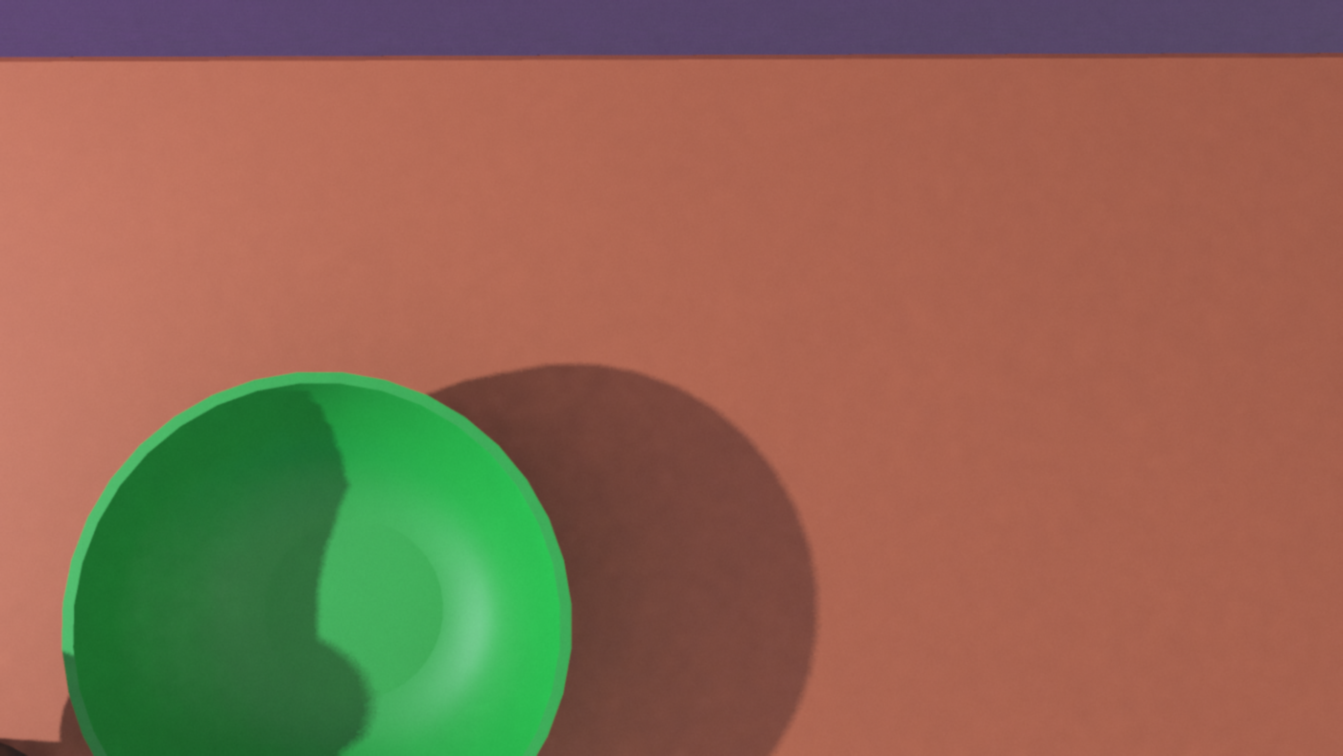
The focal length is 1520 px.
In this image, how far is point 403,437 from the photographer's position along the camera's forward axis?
429mm

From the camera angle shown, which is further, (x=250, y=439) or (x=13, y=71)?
(x=13, y=71)

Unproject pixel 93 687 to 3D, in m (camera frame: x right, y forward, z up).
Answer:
(-0.153, 0.403, -0.082)

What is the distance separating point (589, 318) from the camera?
451 millimetres

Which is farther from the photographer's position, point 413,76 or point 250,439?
point 413,76

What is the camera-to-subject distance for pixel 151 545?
423mm

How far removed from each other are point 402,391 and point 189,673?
108 mm

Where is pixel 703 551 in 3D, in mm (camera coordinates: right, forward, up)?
(9, 447, -51)

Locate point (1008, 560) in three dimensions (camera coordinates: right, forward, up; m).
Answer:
(0.099, 0.446, -0.054)

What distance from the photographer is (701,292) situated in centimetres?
45.1

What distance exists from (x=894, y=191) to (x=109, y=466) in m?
0.25

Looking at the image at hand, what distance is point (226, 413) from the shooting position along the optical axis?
0.41 m

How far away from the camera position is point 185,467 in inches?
16.51

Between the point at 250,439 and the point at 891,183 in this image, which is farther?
the point at 891,183

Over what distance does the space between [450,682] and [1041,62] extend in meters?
0.25

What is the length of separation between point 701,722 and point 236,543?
0.14 metres

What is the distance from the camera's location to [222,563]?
43.9 cm

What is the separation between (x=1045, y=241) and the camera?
0.45 m

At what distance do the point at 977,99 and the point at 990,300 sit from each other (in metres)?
0.06

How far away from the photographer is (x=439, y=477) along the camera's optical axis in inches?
17.12

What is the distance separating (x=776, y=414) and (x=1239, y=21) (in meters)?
0.67
